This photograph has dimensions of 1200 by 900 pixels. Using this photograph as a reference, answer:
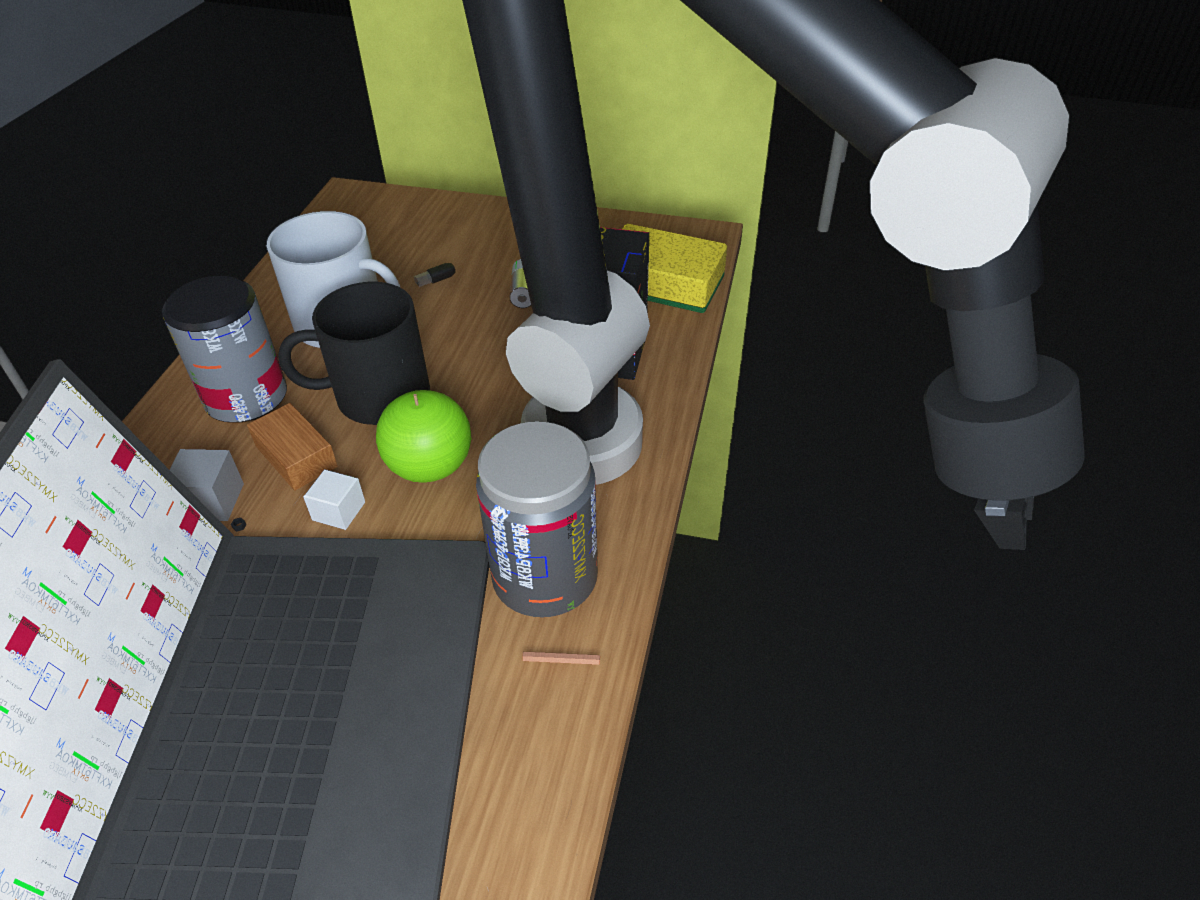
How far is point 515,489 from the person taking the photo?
569mm

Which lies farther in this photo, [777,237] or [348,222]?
[777,237]

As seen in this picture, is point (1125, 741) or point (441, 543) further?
point (1125, 741)

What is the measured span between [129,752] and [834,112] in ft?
1.826

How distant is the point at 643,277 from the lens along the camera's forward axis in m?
0.796

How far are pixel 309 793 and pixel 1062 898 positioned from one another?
1.121 metres

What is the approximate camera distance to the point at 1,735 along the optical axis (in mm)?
486

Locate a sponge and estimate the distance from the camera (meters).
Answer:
[683,269], 0.890 meters

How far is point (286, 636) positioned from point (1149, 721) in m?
1.350

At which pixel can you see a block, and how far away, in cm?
(210, 478), 70.1 cm

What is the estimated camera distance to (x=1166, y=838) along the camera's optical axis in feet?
4.197

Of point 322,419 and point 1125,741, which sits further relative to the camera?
point 1125,741

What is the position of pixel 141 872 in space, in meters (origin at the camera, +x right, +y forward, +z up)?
(-0.265, 0.523, -0.244)

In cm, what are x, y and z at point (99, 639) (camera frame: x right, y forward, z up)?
(-30.9, 55.9, -11.7)

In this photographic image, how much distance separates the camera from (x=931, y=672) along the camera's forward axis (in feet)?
4.814

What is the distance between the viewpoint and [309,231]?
874mm

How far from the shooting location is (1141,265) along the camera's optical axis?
2.246m

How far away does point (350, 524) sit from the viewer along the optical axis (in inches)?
28.31

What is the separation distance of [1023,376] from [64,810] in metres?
0.595
